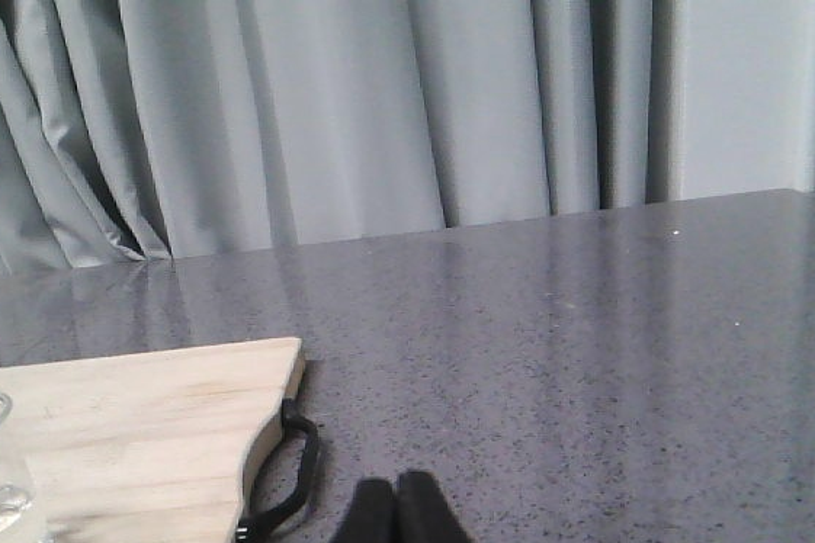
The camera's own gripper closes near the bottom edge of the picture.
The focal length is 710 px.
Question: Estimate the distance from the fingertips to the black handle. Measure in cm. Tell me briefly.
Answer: Approximately 16.6 cm.

